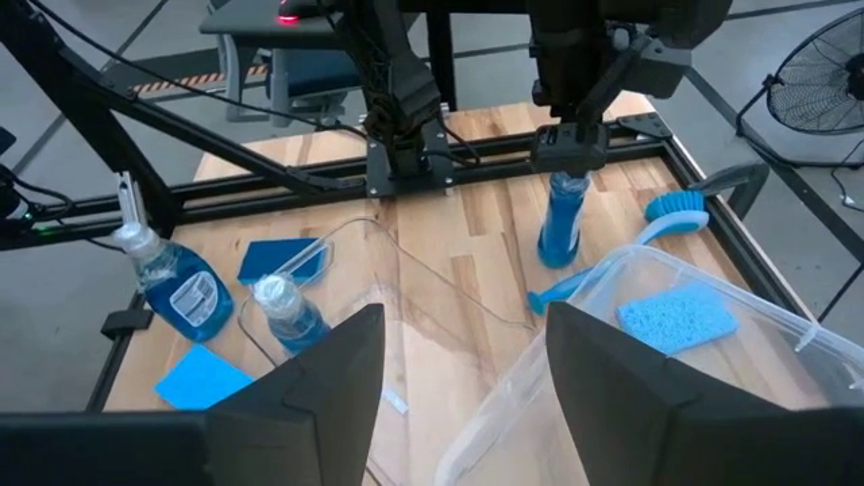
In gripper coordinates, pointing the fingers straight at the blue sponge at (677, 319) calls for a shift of 0.248m right and 0.174m down.
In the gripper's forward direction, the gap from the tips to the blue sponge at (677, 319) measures 0.302m.
